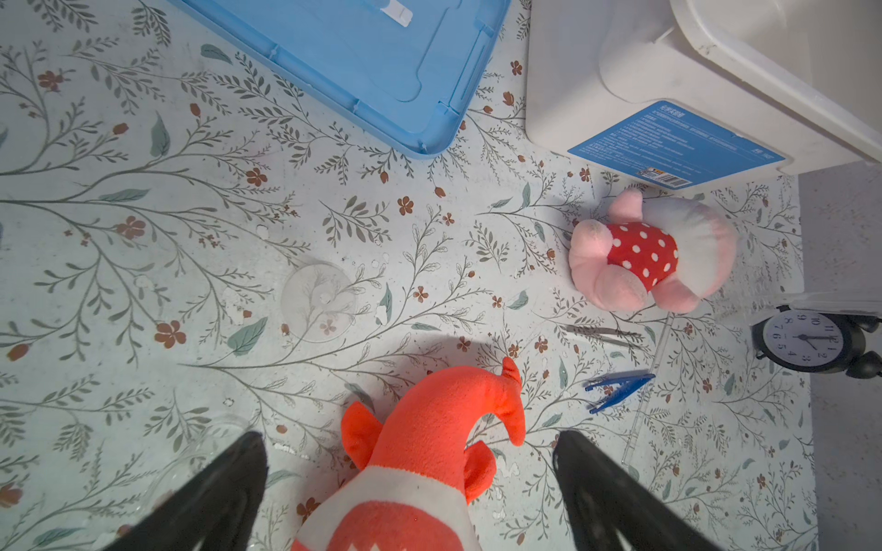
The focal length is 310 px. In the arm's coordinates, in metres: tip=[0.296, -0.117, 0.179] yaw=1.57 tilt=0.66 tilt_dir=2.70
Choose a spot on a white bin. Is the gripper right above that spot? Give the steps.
White bin: at (687, 92)
Spot straight below the gripper: (343, 364)
Gap right in the picture ≈ 0.240 m
Gap up in the picture ≈ 0.197 m
Picture right, in the arm's axes = (cos(yaw), sin(yaw)) = (cos(1.57), sin(1.57)) = (0.001, 1.000)
Picture up, in the arm's axes = (-sin(yaw), cos(yaw)) = (-1.000, 0.001)
Move = gap right * picture right + gap up * picture up = 0.240 * (0.001, 1.000) + 0.197 * (-1.000, 0.001) = (-0.197, 0.240) m
Goal = tip + move = (0.296, -0.117) + (-0.197, 0.240) = (0.099, 0.123) m
Length of the move = sqrt((-0.197)^2 + 0.240^2) = 0.310 m
Lined up (within 0.02 m)? 0.310 >= 0.02, so no
